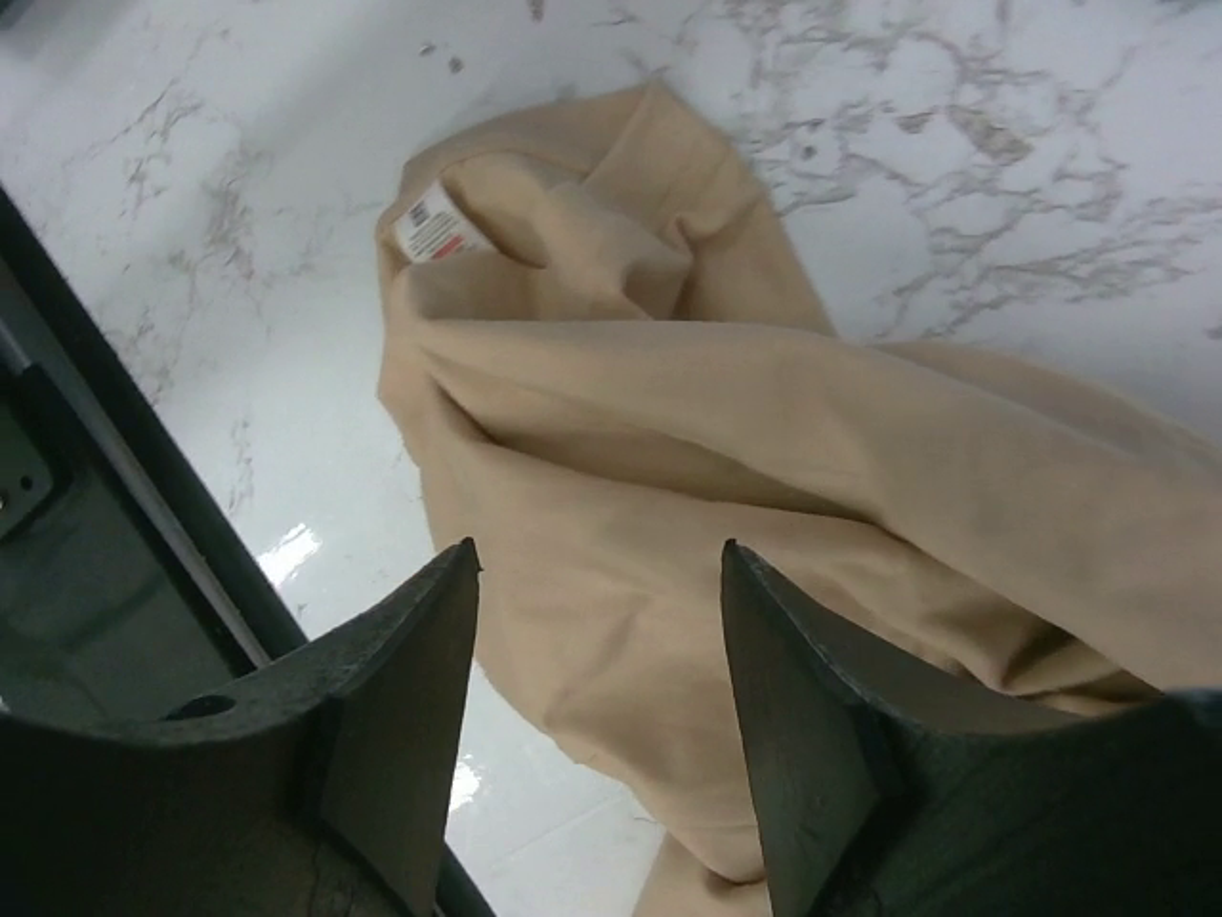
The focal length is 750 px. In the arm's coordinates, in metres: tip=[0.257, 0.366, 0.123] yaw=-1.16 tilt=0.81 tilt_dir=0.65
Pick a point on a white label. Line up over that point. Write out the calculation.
White label: pixel (434, 230)
Where the gripper would land: (643, 525)
Offset right in the picture ≈ -0.071 m
Offset up in the picture ≈ 0.085 m
Picture right, in the arm's axes = (cos(yaw), sin(yaw)) = (cos(-1.16), sin(-1.16)) = (0.399, -0.917)
Picture up, in the arm's axes = (-sin(yaw), cos(yaw)) = (0.917, 0.399)
Move = offset right * picture right + offset up * picture up = -0.071 * (0.399, -0.917) + 0.085 * (0.917, 0.399) = (0.050, 0.099) m
Target = tip + move = (0.257, 0.366) + (0.050, 0.099) = (0.307, 0.465) m
Distance to move = sqrt(0.050^2 + 0.099^2) = 0.111 m
Lined up already (within 0.02 m)? 0.111 >= 0.02, so no
